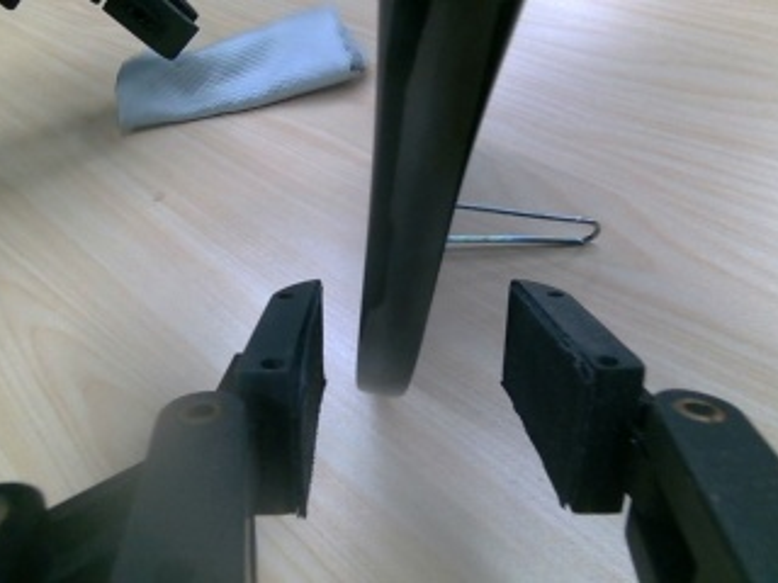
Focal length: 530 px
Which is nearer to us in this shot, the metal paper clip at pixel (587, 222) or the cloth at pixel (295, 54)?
The metal paper clip
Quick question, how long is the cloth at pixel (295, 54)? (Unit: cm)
Approx. 13.3 cm
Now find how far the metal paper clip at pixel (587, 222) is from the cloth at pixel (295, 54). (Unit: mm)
Approx. 178 mm
